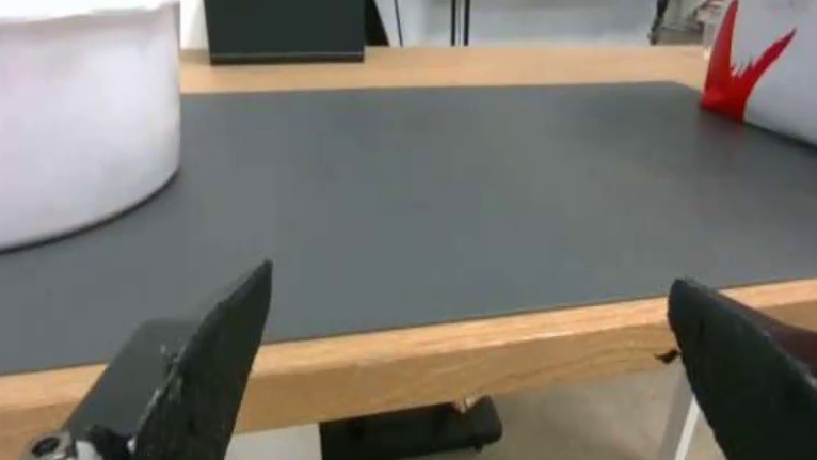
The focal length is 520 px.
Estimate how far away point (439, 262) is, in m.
0.301
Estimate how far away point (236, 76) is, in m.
0.639
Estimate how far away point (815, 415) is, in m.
0.083
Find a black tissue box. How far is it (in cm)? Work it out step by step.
Position in the image: (274, 12)
Edge pixels: (205, 10), (364, 10)
Size in the image = 364 - 205 = 159 px
True size: about 20.4 cm
Depth = focal length * true size / size in the image = 520 * 20.4 / 159 = 66.7 cm
